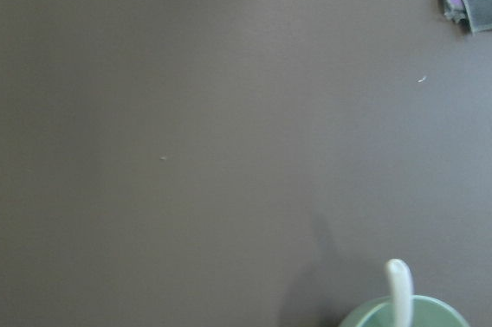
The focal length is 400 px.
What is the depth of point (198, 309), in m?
0.335
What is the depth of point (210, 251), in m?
0.342
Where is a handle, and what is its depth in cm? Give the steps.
Location: (400, 281)
Edge pixels: (391, 297), (412, 294)
Span in the image = √((412 - 391)² + (297 - 294)²) = 21 px
Real span ≈ 1.6 cm
Depth = focal length · real span / span in the image = 400 · 1.6 / 21 = 30.5 cm
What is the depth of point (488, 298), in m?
0.404
